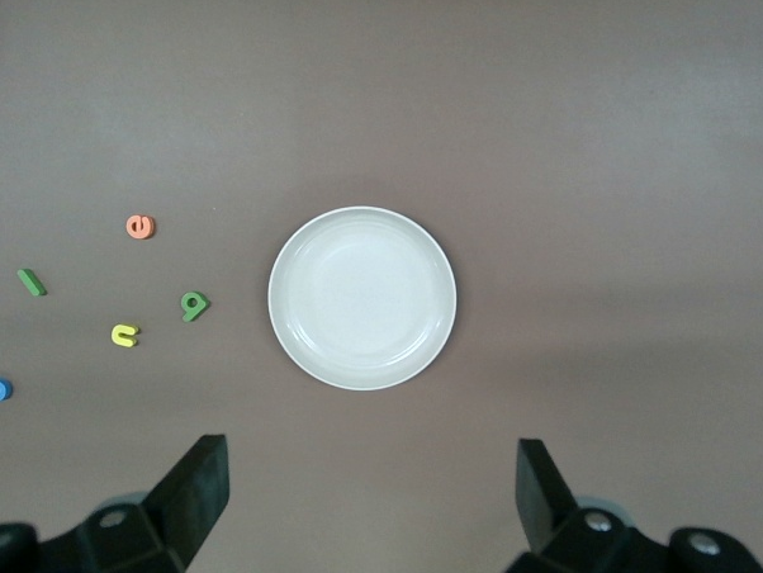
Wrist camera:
[request] Estimate the camera's range to the plate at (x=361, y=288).
[reply] 537mm
[request] Is the tool tip left of the plate? True or false?
[reply] false
